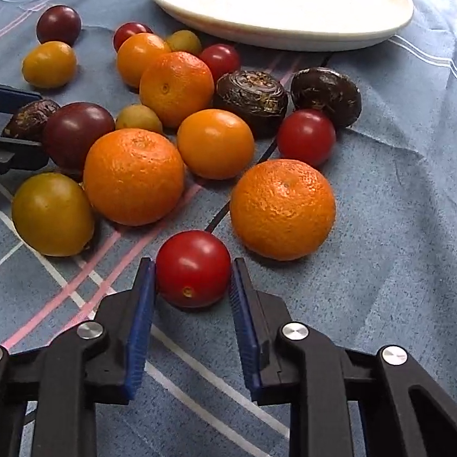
Sliding the dark round fruit seen at (x=319, y=87) straight sideways in the image until it meets the red tomato seen at (x=192, y=263), which direction would it travel: left or right?
=> left
To set a cup at the far left of the pair in the image, next to which object should it go, the red tomato seen at (x=192, y=263) or the dark round fruit seen at (x=319, y=87)?
=> the red tomato
